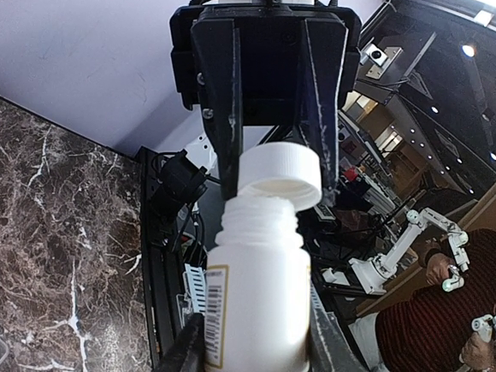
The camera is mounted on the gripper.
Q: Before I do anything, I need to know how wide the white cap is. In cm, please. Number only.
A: 1.7
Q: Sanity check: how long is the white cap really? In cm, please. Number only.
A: 2.6
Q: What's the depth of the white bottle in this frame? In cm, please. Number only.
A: 7.7
